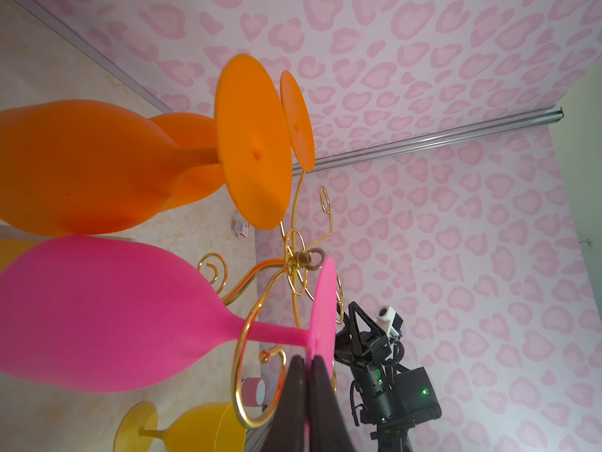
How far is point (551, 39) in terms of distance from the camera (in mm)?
506

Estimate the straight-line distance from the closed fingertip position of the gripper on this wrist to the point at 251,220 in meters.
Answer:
0.06

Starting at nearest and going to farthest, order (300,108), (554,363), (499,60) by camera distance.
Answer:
(300,108) < (499,60) < (554,363)

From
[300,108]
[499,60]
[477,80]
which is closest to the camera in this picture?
[300,108]

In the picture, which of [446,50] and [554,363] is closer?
[446,50]

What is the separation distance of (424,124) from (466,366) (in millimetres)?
655

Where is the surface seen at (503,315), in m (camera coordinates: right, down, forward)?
(0.567, 0.233, 0.694)

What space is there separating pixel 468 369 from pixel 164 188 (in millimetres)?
871

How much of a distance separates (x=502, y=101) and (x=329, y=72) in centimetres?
50.4

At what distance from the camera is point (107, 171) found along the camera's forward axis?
0.14 metres

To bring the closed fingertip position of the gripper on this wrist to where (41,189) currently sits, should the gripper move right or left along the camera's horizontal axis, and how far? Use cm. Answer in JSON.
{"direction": "left", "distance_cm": 13.8}

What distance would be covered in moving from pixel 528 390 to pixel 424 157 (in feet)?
2.17

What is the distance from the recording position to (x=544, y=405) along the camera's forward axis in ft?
2.10

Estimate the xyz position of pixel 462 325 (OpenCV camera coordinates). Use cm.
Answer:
(46.5, 26.7, 71.8)

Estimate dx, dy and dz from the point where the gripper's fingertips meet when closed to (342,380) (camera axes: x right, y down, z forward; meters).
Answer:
(0.129, 0.403, 0.699)

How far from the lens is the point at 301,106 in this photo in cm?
22.7

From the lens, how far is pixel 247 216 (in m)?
0.11

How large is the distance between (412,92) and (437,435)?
855 millimetres

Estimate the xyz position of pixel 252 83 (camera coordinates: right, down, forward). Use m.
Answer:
(-0.024, -0.066, 0.126)

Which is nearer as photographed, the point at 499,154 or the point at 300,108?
the point at 300,108

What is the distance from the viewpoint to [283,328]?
0.340 feet

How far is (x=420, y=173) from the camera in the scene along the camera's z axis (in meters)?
0.81

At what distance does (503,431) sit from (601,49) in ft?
2.87

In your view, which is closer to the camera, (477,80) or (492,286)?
(477,80)

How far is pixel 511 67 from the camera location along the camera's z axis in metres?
0.56

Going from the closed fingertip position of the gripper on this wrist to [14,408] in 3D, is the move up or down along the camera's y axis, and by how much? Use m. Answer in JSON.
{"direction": "down", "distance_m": 0.131}

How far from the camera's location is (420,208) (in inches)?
31.24
